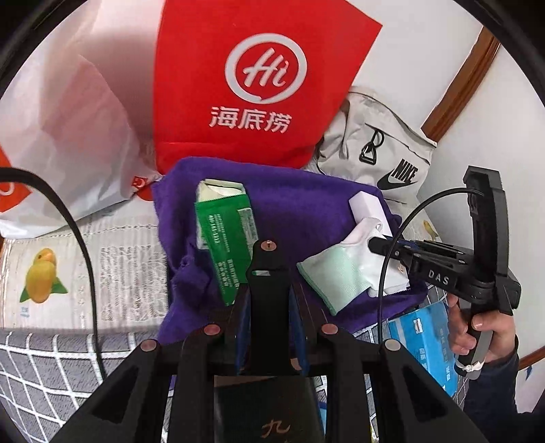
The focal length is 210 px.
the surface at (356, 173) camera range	31.8 cm
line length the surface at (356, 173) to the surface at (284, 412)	33.8 cm
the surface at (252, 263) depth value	12.4 cm
